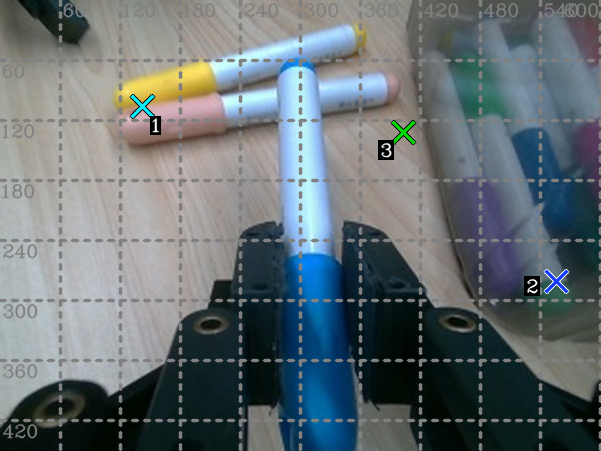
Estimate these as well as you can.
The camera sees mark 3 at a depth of twenty-one centimetres.
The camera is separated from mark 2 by fourteen centimetres.
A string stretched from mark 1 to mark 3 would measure twelve centimetres.
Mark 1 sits eighteen centimetres from the camera.
